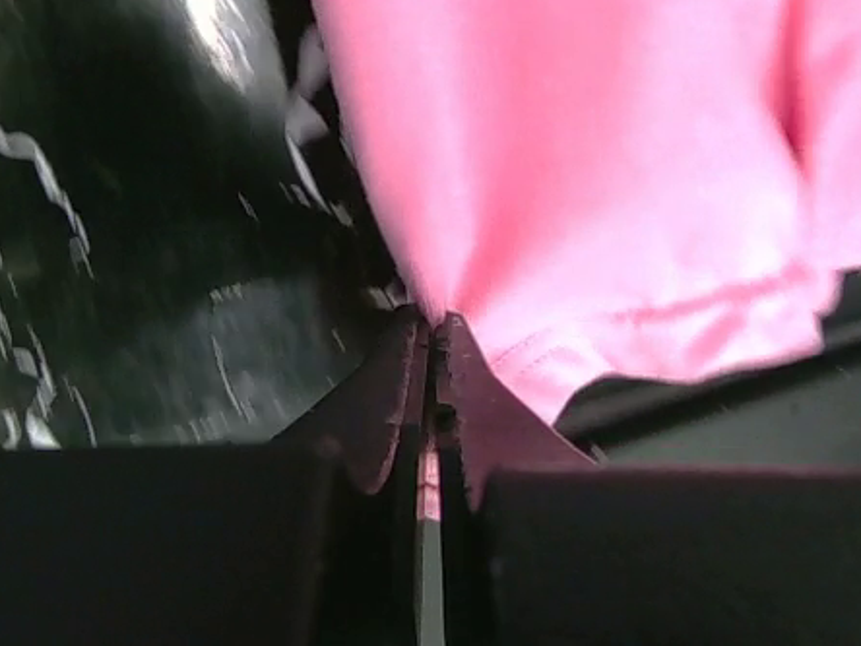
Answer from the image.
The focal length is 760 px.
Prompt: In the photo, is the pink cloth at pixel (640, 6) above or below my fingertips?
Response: above

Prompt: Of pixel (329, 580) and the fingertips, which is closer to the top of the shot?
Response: the fingertips

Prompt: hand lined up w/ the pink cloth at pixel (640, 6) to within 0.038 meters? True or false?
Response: false

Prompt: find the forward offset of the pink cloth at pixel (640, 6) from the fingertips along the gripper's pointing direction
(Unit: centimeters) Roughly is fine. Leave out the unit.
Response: 6

